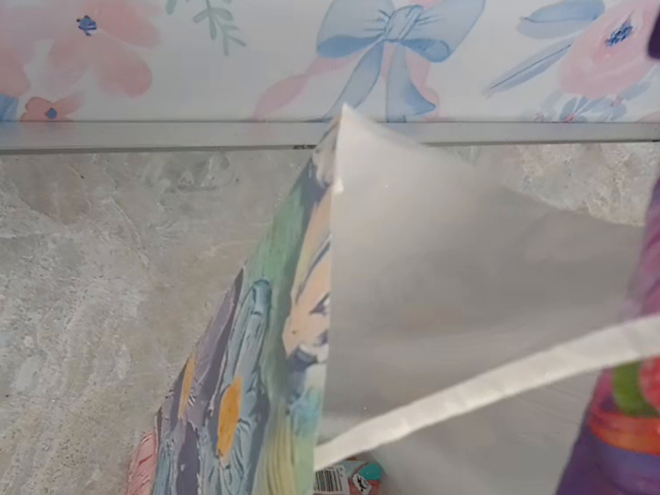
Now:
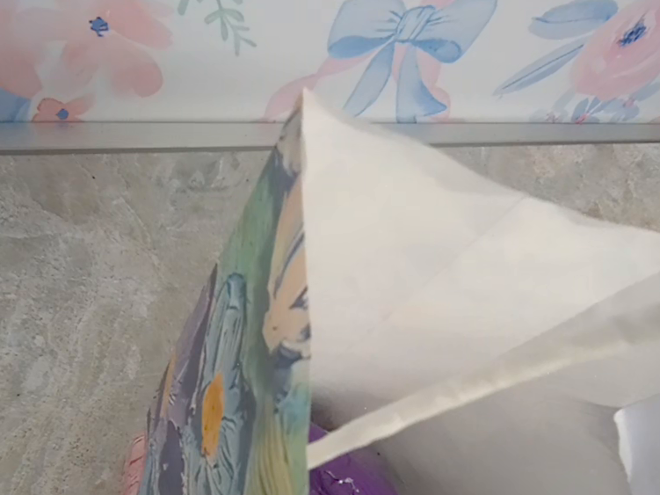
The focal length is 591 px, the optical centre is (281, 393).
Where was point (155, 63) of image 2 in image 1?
[143, 62]
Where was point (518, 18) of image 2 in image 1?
[506, 17]
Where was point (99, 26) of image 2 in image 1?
[87, 25]
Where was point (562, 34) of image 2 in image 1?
[550, 34]
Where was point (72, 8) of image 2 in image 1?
[59, 6]
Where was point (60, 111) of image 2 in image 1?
[48, 110]
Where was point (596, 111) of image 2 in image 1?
[584, 110]
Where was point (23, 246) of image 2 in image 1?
[11, 246]
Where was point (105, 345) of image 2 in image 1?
[94, 345]
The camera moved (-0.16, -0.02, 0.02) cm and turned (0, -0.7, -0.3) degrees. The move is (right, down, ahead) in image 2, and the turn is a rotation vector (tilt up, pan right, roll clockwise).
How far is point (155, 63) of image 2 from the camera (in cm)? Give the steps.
Match in image 1: (143, 62)
Lens distortion: small, but non-square pixels can throw off triangulation
Depth ≈ 41.2 cm
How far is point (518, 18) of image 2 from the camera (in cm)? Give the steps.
Match in image 1: (506, 17)
Lens distortion: small, but non-square pixels can throw off triangulation
Depth ≈ 48.5 cm
